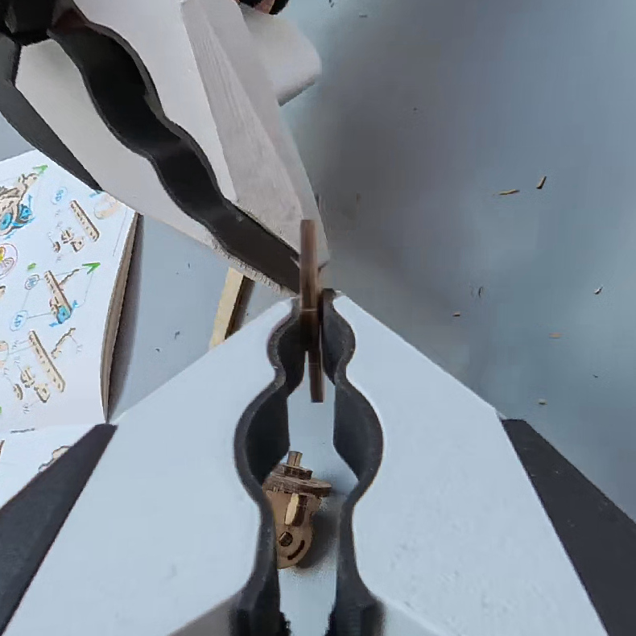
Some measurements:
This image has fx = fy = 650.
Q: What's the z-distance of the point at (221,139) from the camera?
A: 0.150 m.
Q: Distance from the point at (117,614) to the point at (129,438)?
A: 0.030 m.
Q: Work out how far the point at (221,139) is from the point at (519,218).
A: 0.106 m.
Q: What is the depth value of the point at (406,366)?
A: 0.108 m.
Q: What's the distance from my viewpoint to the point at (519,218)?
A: 0.211 m.
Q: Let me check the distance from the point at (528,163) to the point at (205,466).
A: 0.172 m.
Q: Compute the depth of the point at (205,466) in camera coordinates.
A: 0.087 m.
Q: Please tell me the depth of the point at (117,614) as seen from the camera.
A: 0.067 m.
